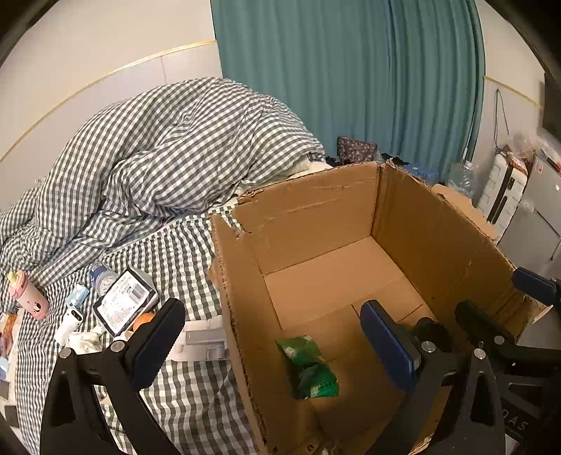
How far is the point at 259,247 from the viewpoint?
308 mm

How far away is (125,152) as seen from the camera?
38.0 cm

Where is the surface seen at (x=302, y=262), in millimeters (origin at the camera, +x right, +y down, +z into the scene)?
(50, 38, 355)

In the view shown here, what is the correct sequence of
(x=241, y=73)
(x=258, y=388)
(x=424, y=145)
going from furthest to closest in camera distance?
1. (x=424, y=145)
2. (x=241, y=73)
3. (x=258, y=388)

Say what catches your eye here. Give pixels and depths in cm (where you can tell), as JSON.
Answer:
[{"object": "open cardboard box", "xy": [316, 203], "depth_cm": 29.1}, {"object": "small water bottle", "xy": [102, 278]}, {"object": "green packet", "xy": [310, 368], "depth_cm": 18.5}, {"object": "labelled dark pack", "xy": [128, 301], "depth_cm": 30.0}, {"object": "bunched checked duvet", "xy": [168, 151], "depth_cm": 39.1}, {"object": "pink bottle", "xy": [28, 294]}]

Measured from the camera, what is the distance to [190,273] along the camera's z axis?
378 millimetres

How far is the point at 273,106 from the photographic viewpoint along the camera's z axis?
55.2cm

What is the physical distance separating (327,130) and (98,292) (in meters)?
1.883

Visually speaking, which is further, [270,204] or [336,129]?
[336,129]

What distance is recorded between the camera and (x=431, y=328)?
183mm

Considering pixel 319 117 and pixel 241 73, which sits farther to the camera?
pixel 319 117

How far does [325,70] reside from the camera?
1243 mm

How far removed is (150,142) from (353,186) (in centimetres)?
45.6

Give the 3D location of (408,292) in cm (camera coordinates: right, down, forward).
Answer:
(20.6, 8.0, 27.4)

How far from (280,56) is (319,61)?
0.325 m

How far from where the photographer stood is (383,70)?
1.295 meters

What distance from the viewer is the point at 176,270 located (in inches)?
15.16
